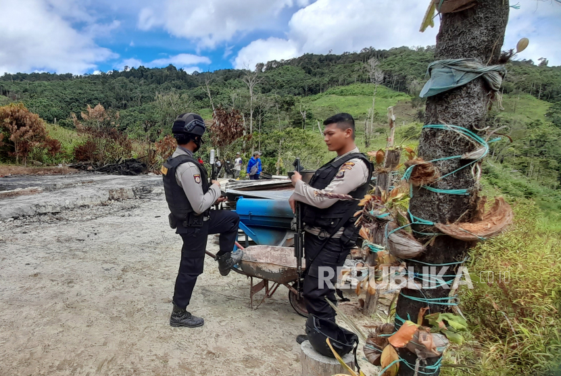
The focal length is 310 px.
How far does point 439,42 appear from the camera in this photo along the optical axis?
1376 mm

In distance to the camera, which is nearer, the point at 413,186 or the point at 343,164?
the point at 413,186

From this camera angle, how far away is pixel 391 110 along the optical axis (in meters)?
2.80

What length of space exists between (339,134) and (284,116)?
38.6m

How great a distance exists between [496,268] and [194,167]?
2727 millimetres

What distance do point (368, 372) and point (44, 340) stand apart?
2780 mm

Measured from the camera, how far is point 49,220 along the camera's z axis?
6.79 m

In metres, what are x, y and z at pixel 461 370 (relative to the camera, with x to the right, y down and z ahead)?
(1.03, 1.03, 1.75)

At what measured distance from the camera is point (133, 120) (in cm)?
4975

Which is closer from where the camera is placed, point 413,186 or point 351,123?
point 413,186

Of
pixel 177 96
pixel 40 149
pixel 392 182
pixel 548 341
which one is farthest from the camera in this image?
pixel 177 96

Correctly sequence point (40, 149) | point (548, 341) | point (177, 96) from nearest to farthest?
point (548, 341) < point (40, 149) < point (177, 96)

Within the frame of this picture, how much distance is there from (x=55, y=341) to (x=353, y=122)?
311cm

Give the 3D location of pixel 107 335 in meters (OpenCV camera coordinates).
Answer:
(-1.56, 1.34, 2.81)

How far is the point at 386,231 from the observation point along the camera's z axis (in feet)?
4.76

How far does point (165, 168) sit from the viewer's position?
2732 mm

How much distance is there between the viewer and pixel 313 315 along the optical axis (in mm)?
2250

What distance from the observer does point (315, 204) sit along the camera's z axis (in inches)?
85.5

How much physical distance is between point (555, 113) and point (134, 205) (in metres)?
22.0

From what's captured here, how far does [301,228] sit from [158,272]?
9.21ft

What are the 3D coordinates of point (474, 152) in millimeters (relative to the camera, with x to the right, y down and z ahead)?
(776, -142, 1242)

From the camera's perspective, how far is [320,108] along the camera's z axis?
5350cm

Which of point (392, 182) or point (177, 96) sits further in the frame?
point (177, 96)
